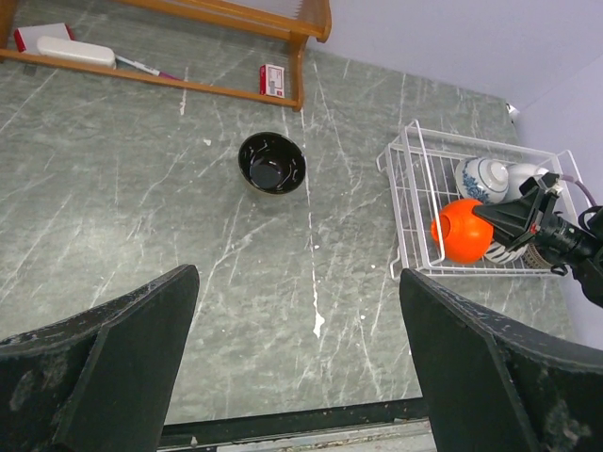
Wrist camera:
Q1. Does the dark bowl at (270,160) have a width below 60 millimetres? (Y/N)
A1. N

Q2. right or left: where does the dark bowl at (270,160) have to go to get to the blue patterned bowl at (482,178)?
A2. right

